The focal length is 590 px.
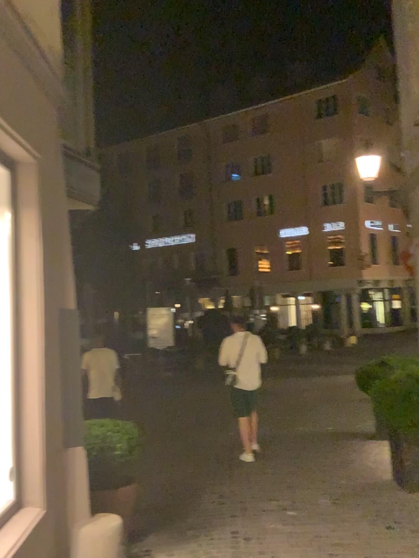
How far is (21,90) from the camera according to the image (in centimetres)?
332

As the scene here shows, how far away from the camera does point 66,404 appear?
13.6 feet

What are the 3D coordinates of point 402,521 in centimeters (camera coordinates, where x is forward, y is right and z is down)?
(485, 156, 195)

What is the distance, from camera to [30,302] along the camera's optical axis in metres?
3.89

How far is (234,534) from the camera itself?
472 centimetres

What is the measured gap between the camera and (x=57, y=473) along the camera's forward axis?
13.1ft

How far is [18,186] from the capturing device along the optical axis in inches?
149

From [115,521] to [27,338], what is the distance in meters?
1.41

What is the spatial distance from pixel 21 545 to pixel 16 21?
9.43ft

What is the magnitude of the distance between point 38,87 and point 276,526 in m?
3.77

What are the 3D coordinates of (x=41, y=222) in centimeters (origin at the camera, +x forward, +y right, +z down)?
(393, -113, -38)

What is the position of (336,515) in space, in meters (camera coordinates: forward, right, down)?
(4.99, 1.06, 1.97)

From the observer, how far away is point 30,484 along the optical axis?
3.76m

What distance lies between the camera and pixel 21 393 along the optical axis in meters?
3.81

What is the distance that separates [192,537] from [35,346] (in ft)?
6.78

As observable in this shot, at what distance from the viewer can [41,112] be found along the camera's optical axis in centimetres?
369

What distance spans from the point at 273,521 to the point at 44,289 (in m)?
2.72
